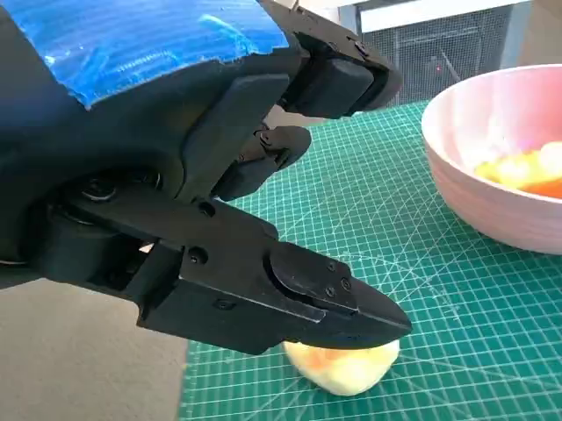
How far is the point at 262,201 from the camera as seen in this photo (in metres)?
0.398

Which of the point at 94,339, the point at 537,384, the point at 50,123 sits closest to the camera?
the point at 50,123

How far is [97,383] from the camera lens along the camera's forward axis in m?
0.276

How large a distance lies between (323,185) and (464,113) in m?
0.156

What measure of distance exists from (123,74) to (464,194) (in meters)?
0.238

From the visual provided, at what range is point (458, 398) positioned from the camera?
21.3 centimetres

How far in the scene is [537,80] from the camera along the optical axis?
31.5 centimetres

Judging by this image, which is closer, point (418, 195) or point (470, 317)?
point (470, 317)

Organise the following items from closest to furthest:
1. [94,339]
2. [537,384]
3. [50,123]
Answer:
[50,123]
[537,384]
[94,339]

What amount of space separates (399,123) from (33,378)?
479 millimetres

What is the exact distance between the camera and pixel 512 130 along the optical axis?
1.086 ft

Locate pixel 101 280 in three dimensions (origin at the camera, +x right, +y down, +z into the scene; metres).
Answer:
(-0.037, 0.014, 0.070)

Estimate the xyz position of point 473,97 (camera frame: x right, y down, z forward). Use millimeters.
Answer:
(180, -107, 317)

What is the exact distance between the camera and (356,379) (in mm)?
198

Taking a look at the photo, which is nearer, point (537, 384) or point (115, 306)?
point (537, 384)

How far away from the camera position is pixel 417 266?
29.2 centimetres

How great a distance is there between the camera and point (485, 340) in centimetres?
23.5

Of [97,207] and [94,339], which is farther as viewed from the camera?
[94,339]

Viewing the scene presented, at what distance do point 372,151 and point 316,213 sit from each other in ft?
0.402

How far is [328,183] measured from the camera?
39.6 centimetres

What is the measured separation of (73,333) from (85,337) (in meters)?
0.015

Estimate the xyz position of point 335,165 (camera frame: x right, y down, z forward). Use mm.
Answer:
(68, -57, 417)

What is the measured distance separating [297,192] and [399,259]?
0.464ft
